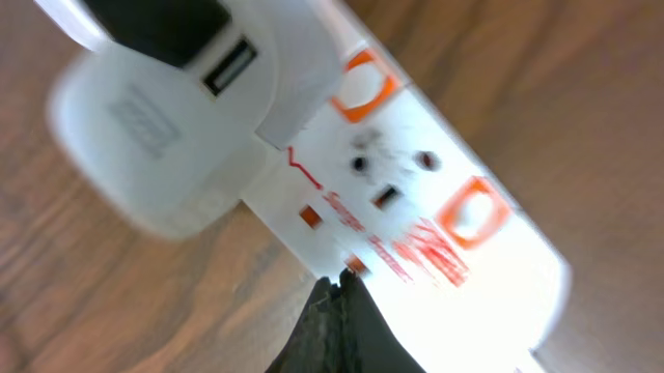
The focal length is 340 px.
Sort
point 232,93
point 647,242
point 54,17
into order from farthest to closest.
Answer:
point 647,242 > point 54,17 > point 232,93

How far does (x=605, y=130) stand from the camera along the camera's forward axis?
12.5 centimetres

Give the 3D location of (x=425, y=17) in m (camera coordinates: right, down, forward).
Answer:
(0.036, -0.062, 0.123)

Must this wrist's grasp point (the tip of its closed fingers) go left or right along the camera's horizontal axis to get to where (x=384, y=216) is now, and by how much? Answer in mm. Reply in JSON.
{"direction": "right", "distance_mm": 18}

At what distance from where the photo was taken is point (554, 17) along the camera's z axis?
12.1 cm

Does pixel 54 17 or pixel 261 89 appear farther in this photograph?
pixel 54 17

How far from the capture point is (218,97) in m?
0.07

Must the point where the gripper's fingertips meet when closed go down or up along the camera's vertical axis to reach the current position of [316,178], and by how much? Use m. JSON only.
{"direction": "up", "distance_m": 0.037}

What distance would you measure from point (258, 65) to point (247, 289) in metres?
0.10

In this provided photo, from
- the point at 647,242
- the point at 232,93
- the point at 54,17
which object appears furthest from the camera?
the point at 647,242

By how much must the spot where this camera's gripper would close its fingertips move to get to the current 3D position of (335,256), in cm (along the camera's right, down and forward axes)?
(0.2, -1.1, 1.6)

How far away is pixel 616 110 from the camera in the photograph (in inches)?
4.86

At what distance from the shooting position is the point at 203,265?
141 millimetres

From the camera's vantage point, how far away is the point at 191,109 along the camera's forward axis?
75mm

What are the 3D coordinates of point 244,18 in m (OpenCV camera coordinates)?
(-0.018, -0.035, 0.070)

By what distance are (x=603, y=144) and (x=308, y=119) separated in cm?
11.2

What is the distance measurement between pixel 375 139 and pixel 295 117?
0.092ft

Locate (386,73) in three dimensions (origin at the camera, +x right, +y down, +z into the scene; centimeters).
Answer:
(1.9, -3.6, 10.8)

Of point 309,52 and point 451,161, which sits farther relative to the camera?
point 451,161

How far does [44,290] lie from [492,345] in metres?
0.18

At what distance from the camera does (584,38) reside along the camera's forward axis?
12.1 cm

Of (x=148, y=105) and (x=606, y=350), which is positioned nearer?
(x=148, y=105)

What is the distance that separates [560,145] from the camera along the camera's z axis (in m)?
0.13

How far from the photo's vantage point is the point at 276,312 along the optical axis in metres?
0.14

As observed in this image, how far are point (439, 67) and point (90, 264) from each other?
165 millimetres

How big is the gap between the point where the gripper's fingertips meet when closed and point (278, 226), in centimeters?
3.1

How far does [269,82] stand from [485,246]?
0.273 feet
